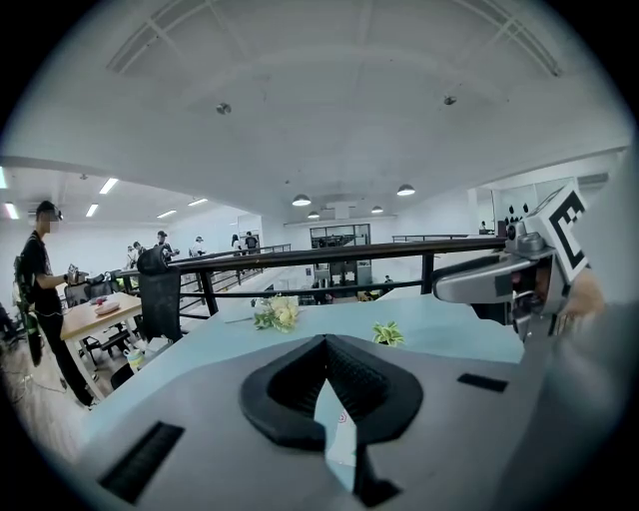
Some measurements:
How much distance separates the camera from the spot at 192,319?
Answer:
The depth is 93.0 cm.
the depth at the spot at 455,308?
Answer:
Looks like 48.6 cm.
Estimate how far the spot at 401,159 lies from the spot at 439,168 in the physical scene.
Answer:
Approximately 127.7 cm.
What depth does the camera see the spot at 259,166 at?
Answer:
Its depth is about 349.6 cm.
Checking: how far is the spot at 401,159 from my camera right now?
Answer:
353.0 cm from the camera.
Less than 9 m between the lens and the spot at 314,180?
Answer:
yes
